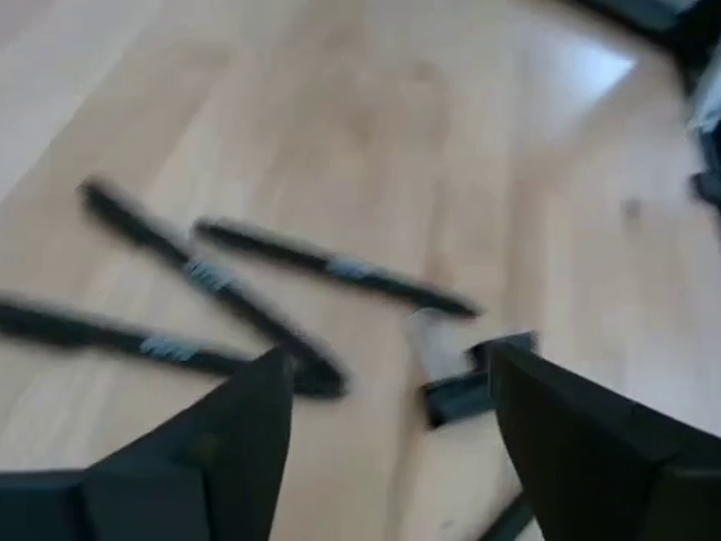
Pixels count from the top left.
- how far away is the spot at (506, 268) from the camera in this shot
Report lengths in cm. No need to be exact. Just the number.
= 27
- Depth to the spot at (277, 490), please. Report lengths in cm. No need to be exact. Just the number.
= 9
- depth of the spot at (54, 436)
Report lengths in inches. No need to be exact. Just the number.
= 6
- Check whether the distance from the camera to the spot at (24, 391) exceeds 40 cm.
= No
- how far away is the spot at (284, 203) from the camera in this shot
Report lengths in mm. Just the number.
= 242
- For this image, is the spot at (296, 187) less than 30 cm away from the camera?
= Yes
